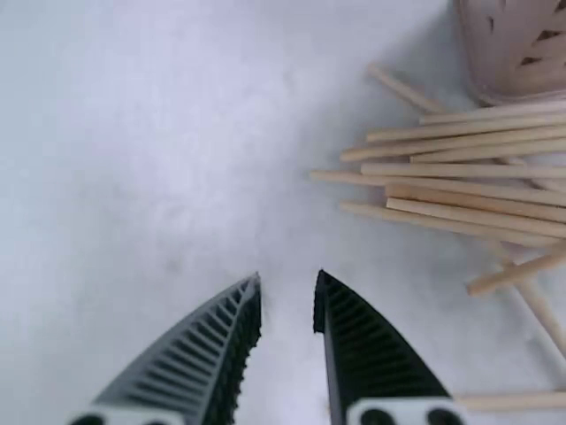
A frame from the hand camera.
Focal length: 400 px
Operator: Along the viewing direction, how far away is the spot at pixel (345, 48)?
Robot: Approx. 20.3 cm
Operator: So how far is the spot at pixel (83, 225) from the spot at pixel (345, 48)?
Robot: Approx. 16.6 cm
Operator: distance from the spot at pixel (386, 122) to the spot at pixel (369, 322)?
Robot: Approx. 11.4 cm
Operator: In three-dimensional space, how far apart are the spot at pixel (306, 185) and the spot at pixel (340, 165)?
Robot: Approx. 1.9 cm
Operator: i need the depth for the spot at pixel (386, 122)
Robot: Approx. 19.1 cm
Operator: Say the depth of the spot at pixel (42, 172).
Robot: Approx. 22.8 cm
